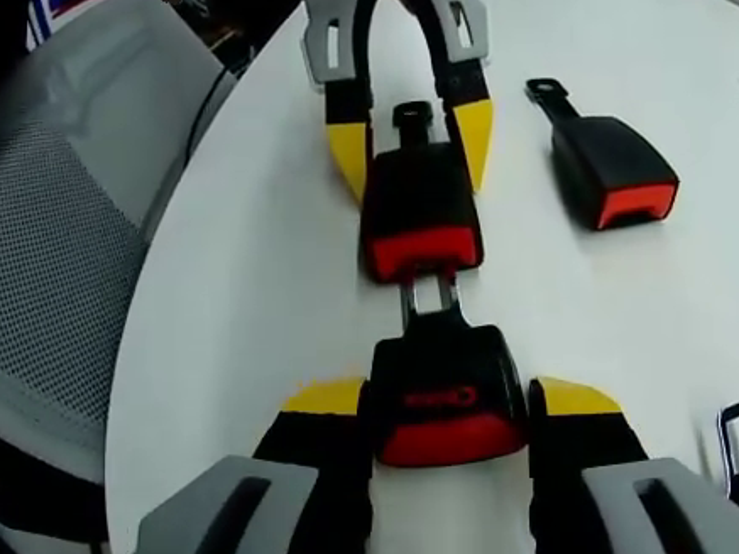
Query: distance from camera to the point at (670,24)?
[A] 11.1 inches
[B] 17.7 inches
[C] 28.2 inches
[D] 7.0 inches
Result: A
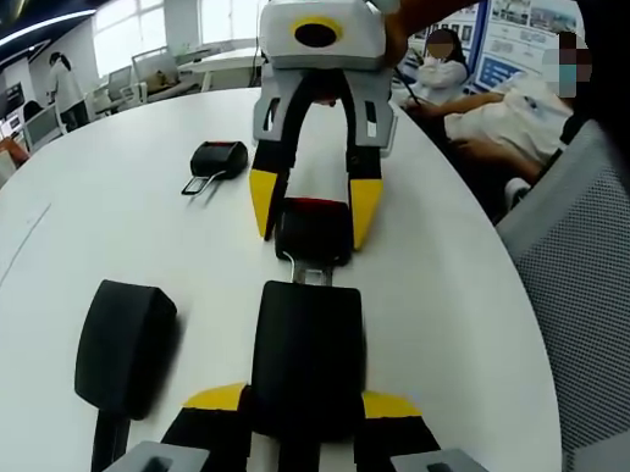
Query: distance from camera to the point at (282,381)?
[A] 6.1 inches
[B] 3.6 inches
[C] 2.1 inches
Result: B
